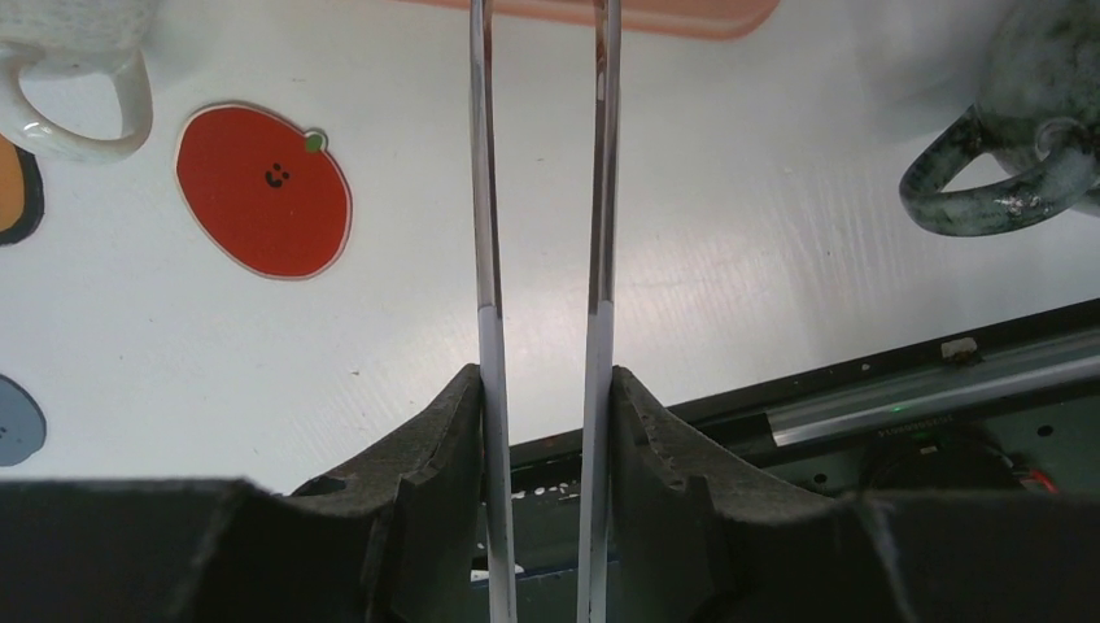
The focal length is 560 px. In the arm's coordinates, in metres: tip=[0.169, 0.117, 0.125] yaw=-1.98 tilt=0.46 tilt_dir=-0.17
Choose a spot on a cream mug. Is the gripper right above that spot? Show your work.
Cream mug: pixel (66, 38)
Going straight down, the gripper lands at: (580, 237)
Gap right in the picture ≈ -0.177 m
Gap up in the picture ≈ 0.081 m
Picture right, in the arm's axes = (cos(yaw), sin(yaw)) = (cos(-1.98), sin(-1.98)) = (-0.398, -0.917)
Picture up, in the arm's axes = (-sin(yaw), cos(yaw)) = (0.917, -0.398)
Move = gap right × picture right + gap up × picture up = -0.177 × (-0.398, -0.917) + 0.081 × (0.917, -0.398) = (0.145, 0.130) m
Goal = tip + move = (0.169, 0.117) + (0.145, 0.130) = (0.314, 0.247) m
Distance to move = √(0.145² + 0.130²) = 0.195 m
Lined up (within 0.02 m)? 0.195 ≥ 0.02, so no
